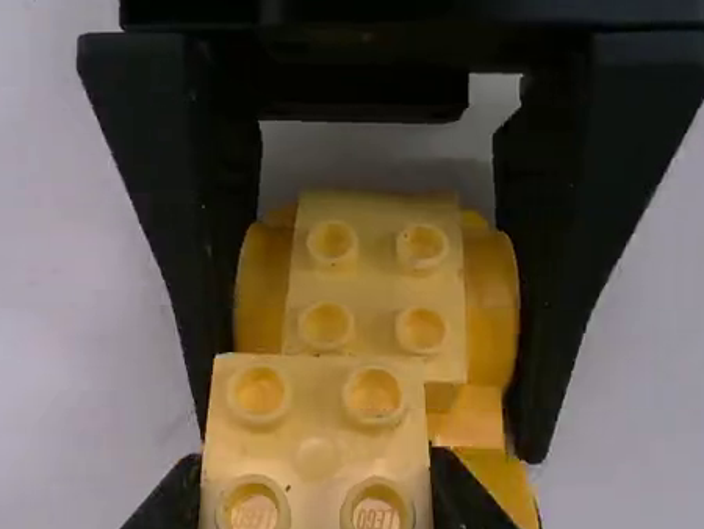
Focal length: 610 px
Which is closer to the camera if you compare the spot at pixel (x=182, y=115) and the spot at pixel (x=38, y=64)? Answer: The spot at pixel (x=182, y=115)
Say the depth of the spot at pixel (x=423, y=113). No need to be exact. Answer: 14 cm
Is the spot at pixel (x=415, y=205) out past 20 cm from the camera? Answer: No
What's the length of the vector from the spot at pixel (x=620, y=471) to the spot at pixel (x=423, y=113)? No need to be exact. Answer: 9 cm
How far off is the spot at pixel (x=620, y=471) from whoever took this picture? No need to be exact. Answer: 14 cm
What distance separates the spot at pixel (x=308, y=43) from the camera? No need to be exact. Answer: 10 cm
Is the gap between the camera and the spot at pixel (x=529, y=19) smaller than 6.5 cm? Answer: No
